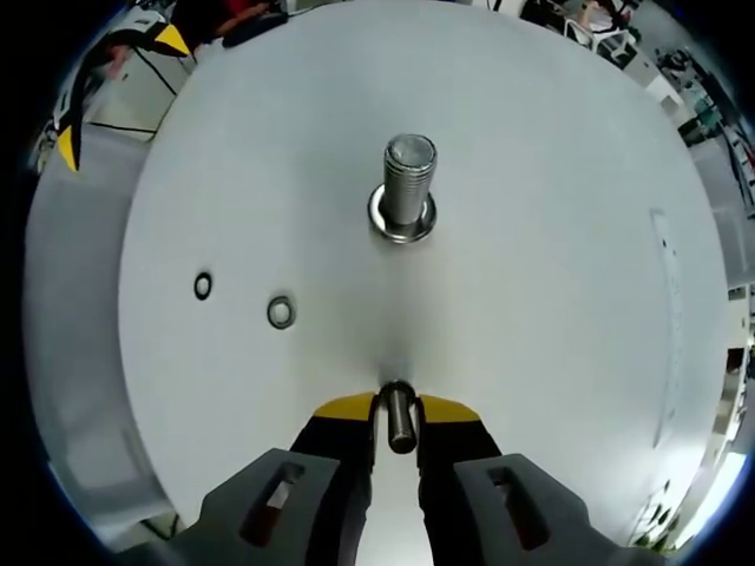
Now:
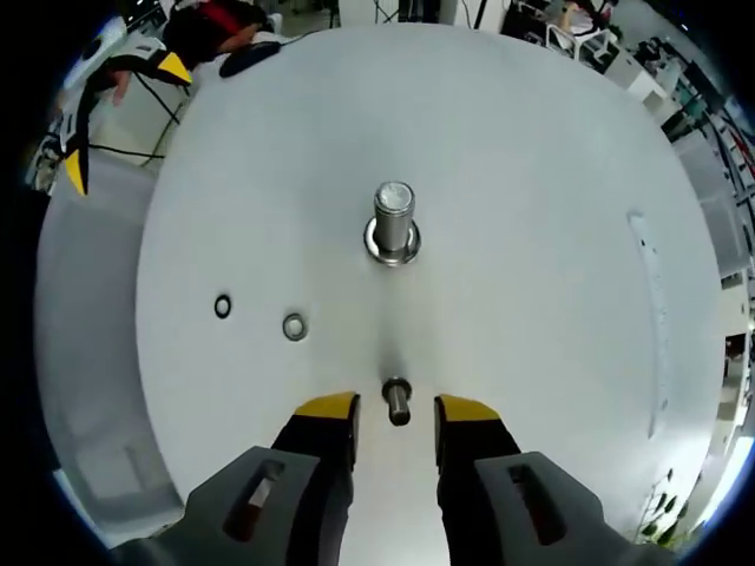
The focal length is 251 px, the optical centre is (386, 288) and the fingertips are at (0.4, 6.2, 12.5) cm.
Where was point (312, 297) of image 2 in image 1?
[303, 279]
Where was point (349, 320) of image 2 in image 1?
[346, 306]
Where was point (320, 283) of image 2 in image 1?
[313, 261]
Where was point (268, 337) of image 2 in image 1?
[251, 324]
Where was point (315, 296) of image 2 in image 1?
[308, 278]
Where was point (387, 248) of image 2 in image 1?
[396, 221]
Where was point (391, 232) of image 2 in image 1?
[402, 201]
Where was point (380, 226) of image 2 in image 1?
[389, 194]
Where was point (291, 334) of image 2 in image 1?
[276, 321]
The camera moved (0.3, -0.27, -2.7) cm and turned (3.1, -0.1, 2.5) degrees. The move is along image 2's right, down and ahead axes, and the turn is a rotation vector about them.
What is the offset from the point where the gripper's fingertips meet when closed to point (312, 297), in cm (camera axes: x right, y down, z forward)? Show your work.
Same point in image 1: (303, 279)
Lens distortion: small
With the camera's turn undone = (303, 279) rotated by (-3.1, 0.1, -2.5) degrees = (303, 296)
Shift in x = 303 - 312 = -9 px, too small to triangulate
Estimated depth ~ 16.9 cm
Right of the camera ~ -5.2 cm
Down from the camera ~ 0.6 cm
From the fingertips = (right, down, depth) - fingertips = (-5.2, 0.6, 16.9) - (0.4, 6.2, 12.5) = (-5.6, -5.6, 4.4) cm
Would the fingertips close on that exact spot? no
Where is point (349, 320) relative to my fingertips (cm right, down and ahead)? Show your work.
Same point in image 1: (346, 306)
Lens distortion: small
With the camera's turn undone = (346, 306) rotated by (-3.1, 0.1, -2.5) degrees = (347, 321)
Shift in x = 347 - 349 = -2 px, too small to triangulate
Estimated depth ~ 16.6 cm
Right of the camera = (x - centre x) * depth / focal length = (349 - 386) * 16.6 / 251 = -2.4 cm
Down from the camera = (y - centre y) * depth / focal length = (320 - 288) * 16.6 / 251 = 2.1 cm
From the fingertips = (right, down, depth) - fingertips = (-2.4, 2.1, 16.6) - (0.4, 6.2, 12.5) = (-2.8, -4.1, 4.1) cm
Would the fingertips close on that exact spot? no
